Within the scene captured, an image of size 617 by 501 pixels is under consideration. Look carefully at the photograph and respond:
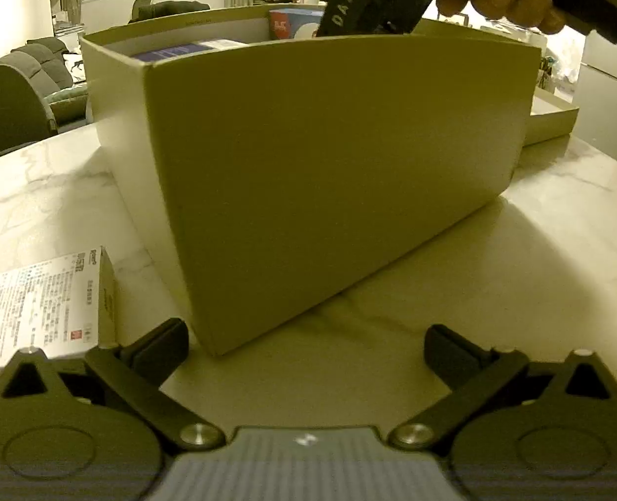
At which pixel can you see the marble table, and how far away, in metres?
(551, 282), 0.171 metres

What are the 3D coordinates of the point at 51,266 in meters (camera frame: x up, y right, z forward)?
(-0.008, -0.127, 0.149)

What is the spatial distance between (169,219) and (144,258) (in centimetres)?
10.8

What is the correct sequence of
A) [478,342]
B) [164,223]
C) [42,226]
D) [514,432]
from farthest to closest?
[42,226] > [478,342] > [164,223] > [514,432]

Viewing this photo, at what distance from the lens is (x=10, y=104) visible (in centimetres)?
68.6

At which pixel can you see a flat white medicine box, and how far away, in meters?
[43, 302], 0.132 meters

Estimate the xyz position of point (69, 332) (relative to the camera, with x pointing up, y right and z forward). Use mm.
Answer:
(-33, -95, 122)

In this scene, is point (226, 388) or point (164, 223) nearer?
point (164, 223)

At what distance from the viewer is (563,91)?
1526mm

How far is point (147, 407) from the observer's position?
6.8 centimetres

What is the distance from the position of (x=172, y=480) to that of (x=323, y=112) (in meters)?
0.096

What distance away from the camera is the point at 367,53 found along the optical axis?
0.321 feet

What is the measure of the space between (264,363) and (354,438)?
0.085m

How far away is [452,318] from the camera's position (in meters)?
0.156

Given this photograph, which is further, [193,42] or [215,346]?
[193,42]

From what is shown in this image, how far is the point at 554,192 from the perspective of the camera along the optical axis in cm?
25.0

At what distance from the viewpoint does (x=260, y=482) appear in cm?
4.8

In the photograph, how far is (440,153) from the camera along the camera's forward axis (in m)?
0.151

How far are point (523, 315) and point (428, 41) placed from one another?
0.429 feet

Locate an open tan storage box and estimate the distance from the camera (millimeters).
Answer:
(329, 159), 111 millimeters
